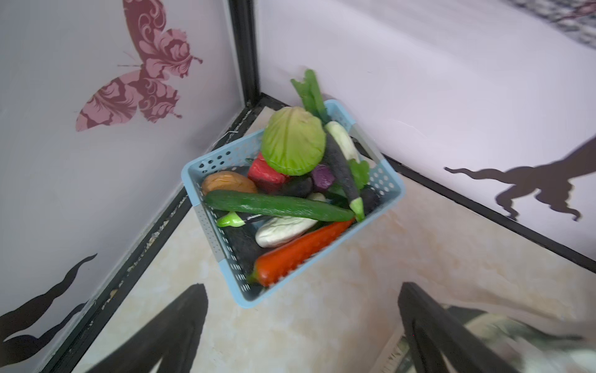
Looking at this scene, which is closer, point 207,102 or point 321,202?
point 321,202

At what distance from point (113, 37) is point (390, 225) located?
0.470 metres

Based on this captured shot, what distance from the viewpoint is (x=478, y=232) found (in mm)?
417

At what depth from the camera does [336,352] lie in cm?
30.9

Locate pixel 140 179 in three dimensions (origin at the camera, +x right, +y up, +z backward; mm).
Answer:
(-258, -3, -333)

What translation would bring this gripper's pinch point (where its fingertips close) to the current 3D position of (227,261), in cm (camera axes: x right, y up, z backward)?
(-9.4, -4.9, -17.2)

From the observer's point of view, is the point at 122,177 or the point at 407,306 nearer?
the point at 407,306

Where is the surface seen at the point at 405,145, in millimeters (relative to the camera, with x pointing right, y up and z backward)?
(223, 65, -445)

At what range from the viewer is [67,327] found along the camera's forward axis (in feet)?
1.035

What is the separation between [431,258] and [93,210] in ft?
1.782

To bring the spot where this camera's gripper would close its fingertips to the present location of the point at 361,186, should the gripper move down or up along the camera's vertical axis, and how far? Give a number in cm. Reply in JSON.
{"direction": "up", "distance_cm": 3.7}

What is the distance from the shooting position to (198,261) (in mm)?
337

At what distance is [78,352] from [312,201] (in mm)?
388

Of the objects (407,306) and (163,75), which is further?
(163,75)

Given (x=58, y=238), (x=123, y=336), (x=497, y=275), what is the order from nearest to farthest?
(x=58, y=238)
(x=123, y=336)
(x=497, y=275)

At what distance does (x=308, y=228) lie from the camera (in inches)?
13.48

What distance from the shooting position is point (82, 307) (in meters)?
0.328

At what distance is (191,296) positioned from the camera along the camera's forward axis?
0.084 m

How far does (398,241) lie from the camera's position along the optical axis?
15.34 inches

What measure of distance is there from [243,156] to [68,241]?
0.250 m

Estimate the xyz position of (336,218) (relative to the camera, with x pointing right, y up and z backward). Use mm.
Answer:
(54, -58, -319)

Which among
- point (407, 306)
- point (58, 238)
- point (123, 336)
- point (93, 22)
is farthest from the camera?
point (123, 336)

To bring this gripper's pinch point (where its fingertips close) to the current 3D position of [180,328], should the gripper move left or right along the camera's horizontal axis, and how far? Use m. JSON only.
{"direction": "left", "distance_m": 0.044}

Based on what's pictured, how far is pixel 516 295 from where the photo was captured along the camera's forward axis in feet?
1.230

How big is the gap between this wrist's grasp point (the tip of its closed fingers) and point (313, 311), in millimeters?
276

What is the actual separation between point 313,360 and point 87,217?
364 millimetres

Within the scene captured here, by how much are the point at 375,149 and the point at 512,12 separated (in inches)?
8.48
